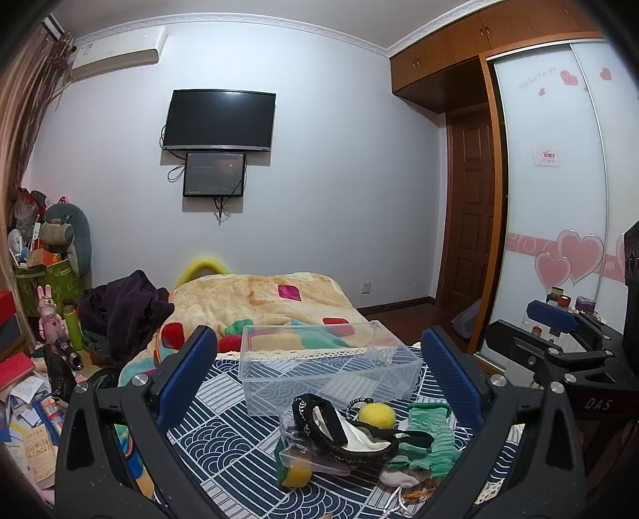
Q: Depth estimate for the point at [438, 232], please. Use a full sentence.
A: The camera depth at the point at [438, 232] is 2.28 m.
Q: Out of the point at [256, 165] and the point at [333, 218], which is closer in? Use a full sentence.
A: Looking at the point at [256, 165] and the point at [333, 218], the camera sits closer to the point at [256, 165].
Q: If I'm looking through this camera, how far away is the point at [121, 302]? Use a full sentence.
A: The distance from the camera to the point at [121, 302] comes out to 0.59 m.
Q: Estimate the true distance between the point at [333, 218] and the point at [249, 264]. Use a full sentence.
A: The real-world distance between the point at [333, 218] and the point at [249, 264] is approximately 0.70 m.
